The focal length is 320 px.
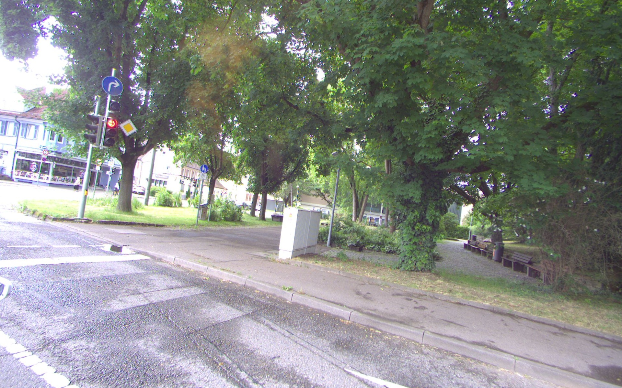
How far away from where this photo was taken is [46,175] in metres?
36.8

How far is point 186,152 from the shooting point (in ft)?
86.5

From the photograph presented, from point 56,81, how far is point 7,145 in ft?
107

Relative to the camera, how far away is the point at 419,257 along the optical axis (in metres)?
8.44

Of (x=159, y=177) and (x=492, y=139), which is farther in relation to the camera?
(x=159, y=177)

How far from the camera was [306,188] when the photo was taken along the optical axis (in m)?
55.3

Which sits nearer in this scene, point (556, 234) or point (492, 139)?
point (492, 139)

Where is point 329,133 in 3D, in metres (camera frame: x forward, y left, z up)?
(9.88, -0.54, 2.07)

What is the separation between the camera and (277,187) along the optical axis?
2715 cm

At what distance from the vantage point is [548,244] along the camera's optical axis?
7977 millimetres

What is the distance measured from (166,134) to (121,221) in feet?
15.4

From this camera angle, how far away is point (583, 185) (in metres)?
6.84

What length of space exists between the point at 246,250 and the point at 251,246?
128cm

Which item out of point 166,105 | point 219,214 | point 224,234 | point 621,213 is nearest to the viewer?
point 621,213

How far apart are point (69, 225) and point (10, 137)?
39812mm

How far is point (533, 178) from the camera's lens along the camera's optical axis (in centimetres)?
610

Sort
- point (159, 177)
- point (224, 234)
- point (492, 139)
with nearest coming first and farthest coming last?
point (492, 139)
point (224, 234)
point (159, 177)

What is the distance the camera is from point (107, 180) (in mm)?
45145

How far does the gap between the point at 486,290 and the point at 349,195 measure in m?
37.7

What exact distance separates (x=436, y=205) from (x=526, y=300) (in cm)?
275

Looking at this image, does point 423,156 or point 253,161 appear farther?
point 253,161

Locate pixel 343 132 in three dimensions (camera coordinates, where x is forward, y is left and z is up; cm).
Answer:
(813, -79, 173)

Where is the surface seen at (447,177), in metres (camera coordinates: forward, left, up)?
(8.41, -3.56, 0.64)
